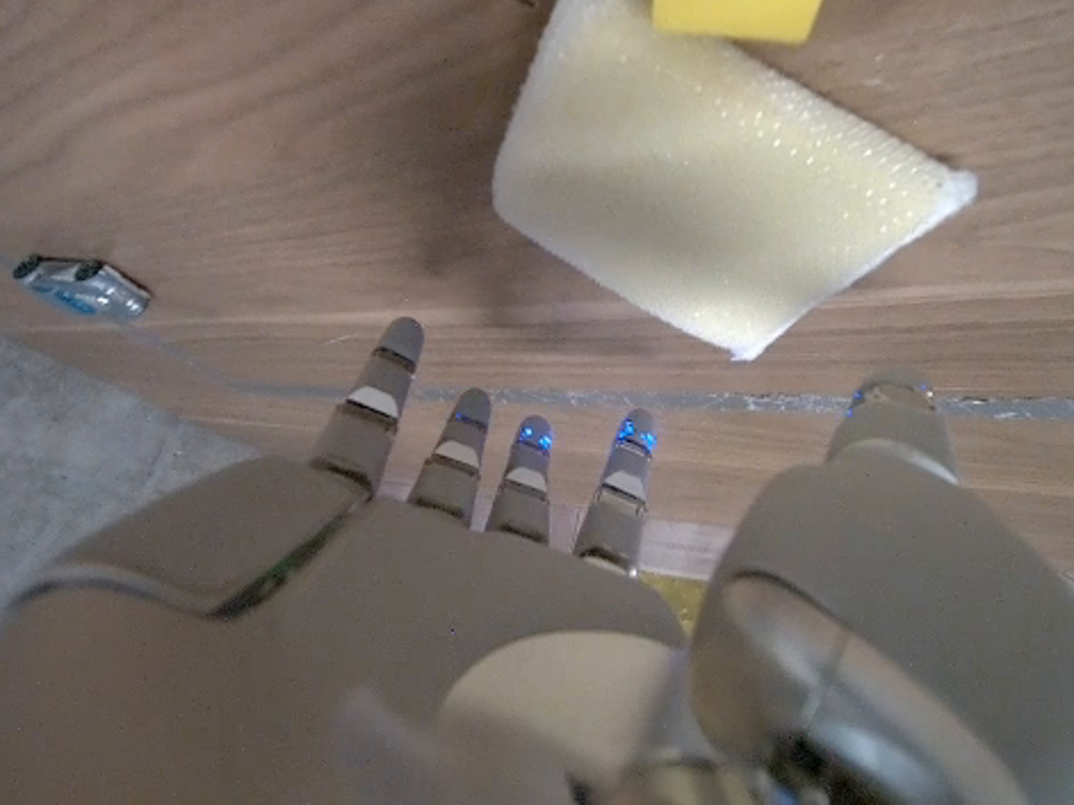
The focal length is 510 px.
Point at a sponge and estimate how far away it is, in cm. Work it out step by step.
Location: (714, 179)
Opposite edges: (528, 75), (863, 275)
Size in the image = √((863 - 528)² + (275 - 75)²) = 390 px
Actual size ≈ 10.0 cm
Depth = focal length · actual size / size in the image = 510 · 10.0 / 390 = 13.1 cm
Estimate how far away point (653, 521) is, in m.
0.51
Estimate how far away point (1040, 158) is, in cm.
11.8
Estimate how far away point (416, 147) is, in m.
0.16
